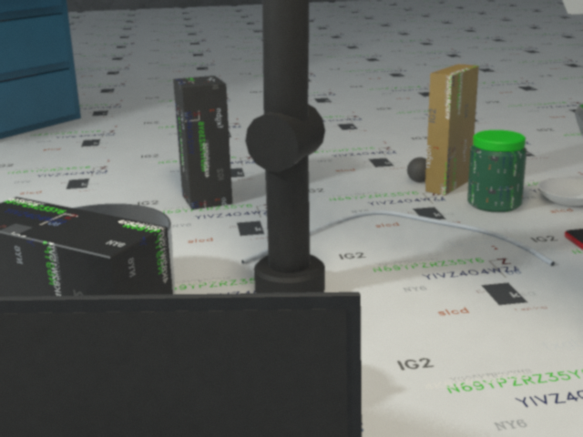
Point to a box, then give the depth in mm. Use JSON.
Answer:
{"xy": [450, 127], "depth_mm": 1173}

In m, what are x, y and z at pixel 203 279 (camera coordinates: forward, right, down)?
(0.943, -0.109, 0.076)

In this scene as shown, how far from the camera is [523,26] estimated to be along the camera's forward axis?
305.7 centimetres

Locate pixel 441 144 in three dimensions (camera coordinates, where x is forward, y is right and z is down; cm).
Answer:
(118.6, 23.3, -11.5)

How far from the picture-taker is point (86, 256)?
50.5 centimetres

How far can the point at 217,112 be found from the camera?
113.6 centimetres

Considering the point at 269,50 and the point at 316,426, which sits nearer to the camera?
the point at 316,426

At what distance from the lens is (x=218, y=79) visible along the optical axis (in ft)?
3.782

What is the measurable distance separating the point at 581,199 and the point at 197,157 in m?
0.574

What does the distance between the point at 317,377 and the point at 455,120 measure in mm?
792

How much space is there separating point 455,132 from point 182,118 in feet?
1.389

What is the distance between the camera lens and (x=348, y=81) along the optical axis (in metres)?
2.094

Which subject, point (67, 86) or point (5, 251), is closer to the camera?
point (5, 251)

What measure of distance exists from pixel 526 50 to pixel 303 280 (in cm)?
192.1

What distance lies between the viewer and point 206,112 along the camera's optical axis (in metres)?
1.130

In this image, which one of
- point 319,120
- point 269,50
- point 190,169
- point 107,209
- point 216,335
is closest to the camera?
point 216,335

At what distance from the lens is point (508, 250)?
100.5 centimetres

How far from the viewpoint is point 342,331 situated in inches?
18.27
